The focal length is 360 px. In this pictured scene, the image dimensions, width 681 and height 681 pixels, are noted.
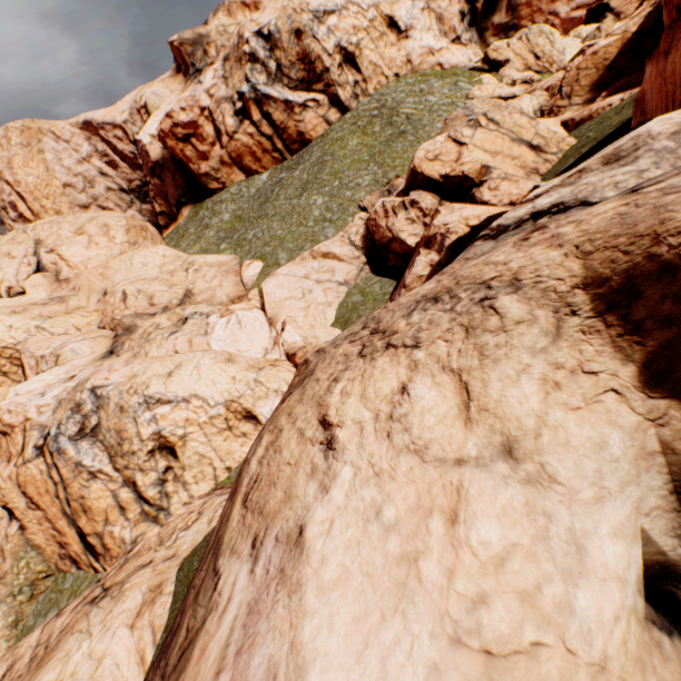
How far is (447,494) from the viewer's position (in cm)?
138

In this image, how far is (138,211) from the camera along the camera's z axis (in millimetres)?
72205

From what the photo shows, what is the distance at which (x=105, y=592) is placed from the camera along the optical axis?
5.11 meters

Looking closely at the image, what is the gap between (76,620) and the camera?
4.81 m

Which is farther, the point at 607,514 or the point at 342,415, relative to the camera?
the point at 342,415

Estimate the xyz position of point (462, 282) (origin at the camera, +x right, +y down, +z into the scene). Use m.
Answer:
(0.92, -0.44, 2.69)

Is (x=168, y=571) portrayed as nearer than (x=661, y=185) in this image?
No

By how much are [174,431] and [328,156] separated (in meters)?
34.6

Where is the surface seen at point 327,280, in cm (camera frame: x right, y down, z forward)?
(-98, -465, 2808)

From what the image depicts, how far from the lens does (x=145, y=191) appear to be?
70089 mm

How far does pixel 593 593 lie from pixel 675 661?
16.7 inches

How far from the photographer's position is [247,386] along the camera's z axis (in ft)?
69.5

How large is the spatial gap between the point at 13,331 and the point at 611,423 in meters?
43.1

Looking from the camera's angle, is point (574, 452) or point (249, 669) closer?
point (249, 669)

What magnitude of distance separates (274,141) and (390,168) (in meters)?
19.9

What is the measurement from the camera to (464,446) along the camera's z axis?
1537mm

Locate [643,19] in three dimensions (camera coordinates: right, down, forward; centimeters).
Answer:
(2351, -2484, 2760)

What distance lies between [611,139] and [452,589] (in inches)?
958

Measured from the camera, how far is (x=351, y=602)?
1.12 m

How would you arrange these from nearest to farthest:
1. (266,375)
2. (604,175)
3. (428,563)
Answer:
(428,563)
(604,175)
(266,375)

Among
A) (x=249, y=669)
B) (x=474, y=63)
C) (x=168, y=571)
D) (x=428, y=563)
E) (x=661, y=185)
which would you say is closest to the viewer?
(x=249, y=669)

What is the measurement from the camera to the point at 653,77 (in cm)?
1241

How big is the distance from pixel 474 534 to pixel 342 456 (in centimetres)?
72
